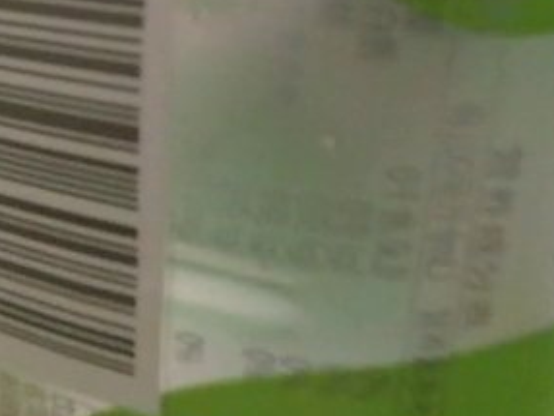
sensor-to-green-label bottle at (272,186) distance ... 0.049 m.
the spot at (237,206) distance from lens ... 0.049 m.
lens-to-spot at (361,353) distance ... 0.052 m.
